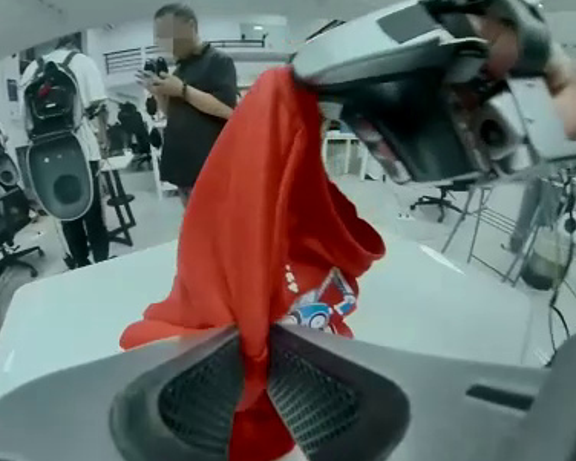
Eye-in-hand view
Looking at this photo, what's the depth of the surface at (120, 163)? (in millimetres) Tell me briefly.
The distance between the lens and the surface at (120, 163) is 1534 millimetres.

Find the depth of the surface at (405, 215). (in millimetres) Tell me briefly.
Looking through the camera, the surface at (405, 215) is about 2569 millimetres away.

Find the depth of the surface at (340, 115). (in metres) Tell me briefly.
The surface at (340, 115) has a depth from the camera of 0.143 metres.

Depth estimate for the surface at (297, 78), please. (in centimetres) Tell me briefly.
The distance between the lens and the surface at (297, 78) is 10.3 centimetres.

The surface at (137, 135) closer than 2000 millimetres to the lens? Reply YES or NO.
NO

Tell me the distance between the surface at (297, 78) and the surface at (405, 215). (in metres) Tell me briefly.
The estimated distance from the surface at (405, 215) to the surface at (297, 78) is 2.806 metres.

